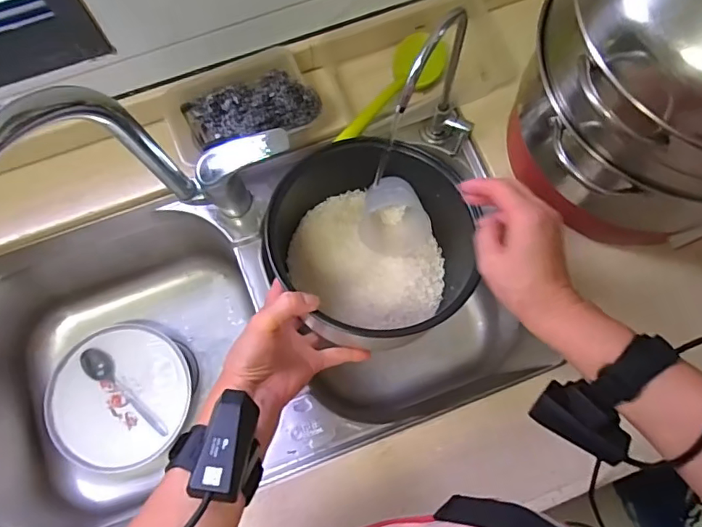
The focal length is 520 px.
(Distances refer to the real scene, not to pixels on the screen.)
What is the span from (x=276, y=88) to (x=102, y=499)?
0.584 metres

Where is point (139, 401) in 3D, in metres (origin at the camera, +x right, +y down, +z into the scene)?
(-0.311, 0.202, 0.765)

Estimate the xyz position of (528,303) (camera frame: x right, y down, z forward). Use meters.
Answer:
(0.136, 0.031, 0.399)

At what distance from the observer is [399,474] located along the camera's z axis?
0.556 metres

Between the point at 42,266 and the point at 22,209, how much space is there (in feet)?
0.283

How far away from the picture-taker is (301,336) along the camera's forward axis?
520 millimetres

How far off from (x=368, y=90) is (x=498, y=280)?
1.295 ft

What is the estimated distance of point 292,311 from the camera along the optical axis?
439 millimetres

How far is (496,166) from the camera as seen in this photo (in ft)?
2.125

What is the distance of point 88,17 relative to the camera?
0.510m

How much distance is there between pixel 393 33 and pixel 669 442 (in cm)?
54.4

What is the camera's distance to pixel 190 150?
0.632m

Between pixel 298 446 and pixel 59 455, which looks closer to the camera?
pixel 298 446

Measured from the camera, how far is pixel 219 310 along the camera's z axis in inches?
31.67

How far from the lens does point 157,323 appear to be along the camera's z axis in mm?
798

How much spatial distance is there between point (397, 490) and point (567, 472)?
0.602 feet

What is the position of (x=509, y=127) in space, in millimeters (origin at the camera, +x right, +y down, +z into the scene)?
(194, -167, 639)

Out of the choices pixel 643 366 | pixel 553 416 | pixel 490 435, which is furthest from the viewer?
pixel 490 435

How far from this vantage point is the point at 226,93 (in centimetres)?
57.5

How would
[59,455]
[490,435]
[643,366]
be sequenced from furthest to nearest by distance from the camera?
[59,455]
[490,435]
[643,366]

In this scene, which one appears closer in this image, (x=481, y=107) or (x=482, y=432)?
(x=482, y=432)

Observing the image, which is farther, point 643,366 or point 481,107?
point 481,107

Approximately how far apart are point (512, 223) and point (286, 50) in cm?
37.9
